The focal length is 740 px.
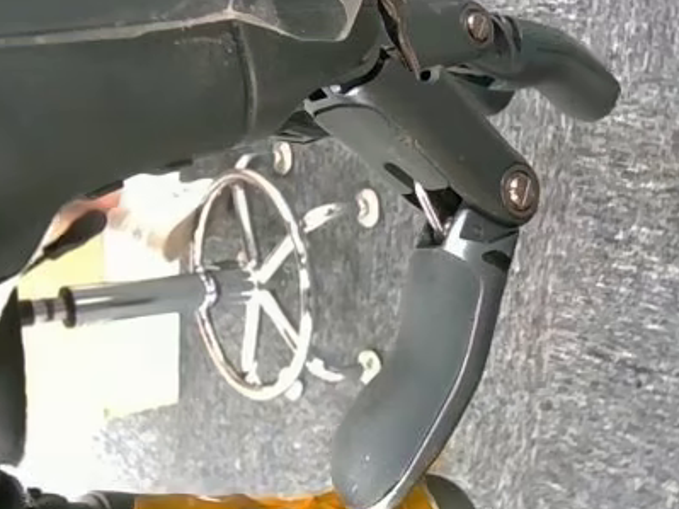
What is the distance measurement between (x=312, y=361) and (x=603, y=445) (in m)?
0.377

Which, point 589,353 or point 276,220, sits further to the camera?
point 276,220

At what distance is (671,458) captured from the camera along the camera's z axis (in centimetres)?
57.2

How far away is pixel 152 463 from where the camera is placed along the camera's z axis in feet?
4.535

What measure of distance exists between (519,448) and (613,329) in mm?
173

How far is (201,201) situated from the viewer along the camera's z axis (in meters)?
1.037

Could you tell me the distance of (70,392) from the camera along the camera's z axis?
1.305 m

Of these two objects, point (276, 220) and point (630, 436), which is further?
point (276, 220)

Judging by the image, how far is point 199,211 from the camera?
1.042 m

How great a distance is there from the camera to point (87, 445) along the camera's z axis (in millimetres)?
1597

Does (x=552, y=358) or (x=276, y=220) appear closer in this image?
(x=552, y=358)

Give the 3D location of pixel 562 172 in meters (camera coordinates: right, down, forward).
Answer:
(0.198, -0.073, 0.637)

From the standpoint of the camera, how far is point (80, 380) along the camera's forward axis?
1.292 meters

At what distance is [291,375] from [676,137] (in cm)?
53.9

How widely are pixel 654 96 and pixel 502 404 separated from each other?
1.092ft

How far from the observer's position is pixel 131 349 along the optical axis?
1.262 m

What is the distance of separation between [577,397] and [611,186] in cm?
19.5

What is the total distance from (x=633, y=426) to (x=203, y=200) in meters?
0.647

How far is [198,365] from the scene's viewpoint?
1.197 metres

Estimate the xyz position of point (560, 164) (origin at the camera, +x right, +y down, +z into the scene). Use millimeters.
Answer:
(197, -81, 638)

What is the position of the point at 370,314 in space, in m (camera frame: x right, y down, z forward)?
(0.039, 0.070, 0.876)
